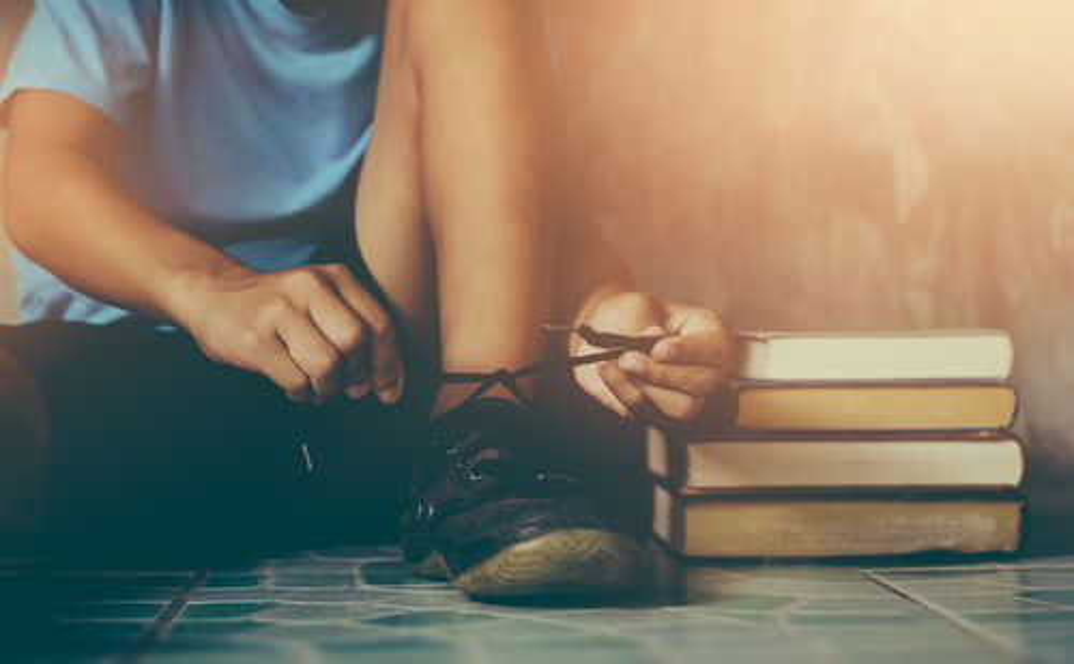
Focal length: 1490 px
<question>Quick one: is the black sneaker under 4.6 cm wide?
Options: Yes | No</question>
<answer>No</answer>
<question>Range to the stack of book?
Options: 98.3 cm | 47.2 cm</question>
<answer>98.3 cm</answer>
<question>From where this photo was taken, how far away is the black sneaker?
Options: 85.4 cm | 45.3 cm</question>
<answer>85.4 cm</answer>
